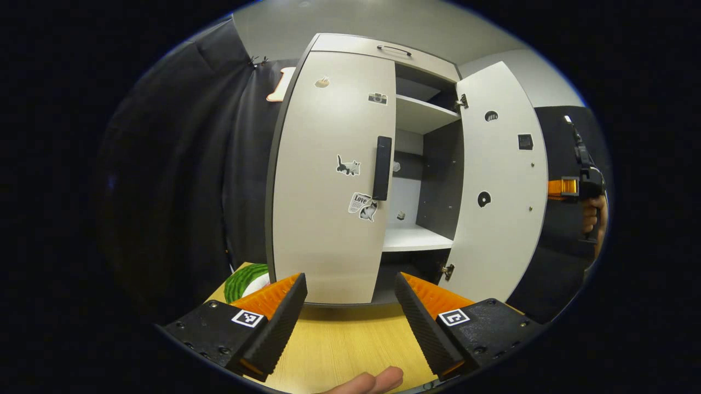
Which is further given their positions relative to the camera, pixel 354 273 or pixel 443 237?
pixel 443 237

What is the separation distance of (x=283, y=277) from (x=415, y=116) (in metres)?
0.663

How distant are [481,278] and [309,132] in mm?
546

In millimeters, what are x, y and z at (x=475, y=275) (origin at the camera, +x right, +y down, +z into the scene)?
(309, 213, 311)

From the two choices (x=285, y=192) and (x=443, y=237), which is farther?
(x=443, y=237)

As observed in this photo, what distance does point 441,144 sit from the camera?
21.07 inches

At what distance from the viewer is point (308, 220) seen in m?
0.354

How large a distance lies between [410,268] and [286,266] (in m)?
0.519

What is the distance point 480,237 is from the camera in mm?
326

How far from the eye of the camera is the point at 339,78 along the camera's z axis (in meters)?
0.326

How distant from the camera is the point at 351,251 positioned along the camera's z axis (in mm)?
375

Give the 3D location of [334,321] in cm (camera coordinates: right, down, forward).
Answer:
(-5.1, 48.2, 46.8)

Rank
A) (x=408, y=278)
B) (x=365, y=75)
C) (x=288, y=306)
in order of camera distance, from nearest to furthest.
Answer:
(x=288, y=306) → (x=408, y=278) → (x=365, y=75)

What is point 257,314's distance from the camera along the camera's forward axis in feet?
0.209

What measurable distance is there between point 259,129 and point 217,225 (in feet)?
1.851

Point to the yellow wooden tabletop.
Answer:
(339, 345)

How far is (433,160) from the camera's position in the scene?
0.596 m

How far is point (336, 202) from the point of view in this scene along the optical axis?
357mm
